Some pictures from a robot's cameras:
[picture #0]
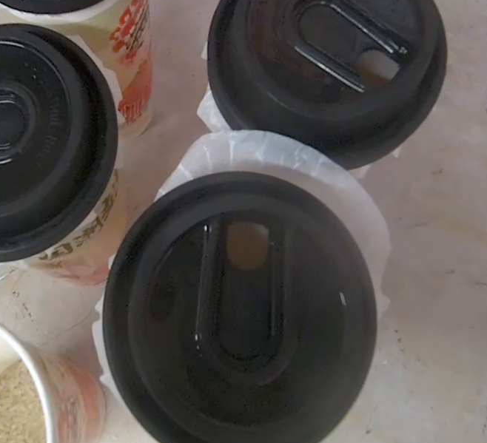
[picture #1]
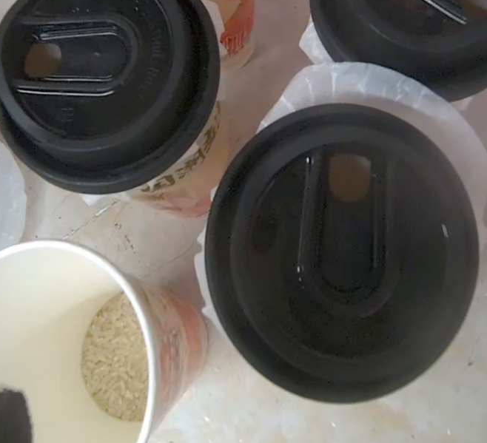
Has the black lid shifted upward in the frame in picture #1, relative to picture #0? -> yes
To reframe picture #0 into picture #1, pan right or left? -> left
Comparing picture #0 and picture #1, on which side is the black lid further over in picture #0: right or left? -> left
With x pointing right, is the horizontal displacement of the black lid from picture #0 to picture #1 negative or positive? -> positive
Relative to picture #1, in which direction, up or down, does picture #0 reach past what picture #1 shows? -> up
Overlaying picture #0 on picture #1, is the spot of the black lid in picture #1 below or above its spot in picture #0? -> above
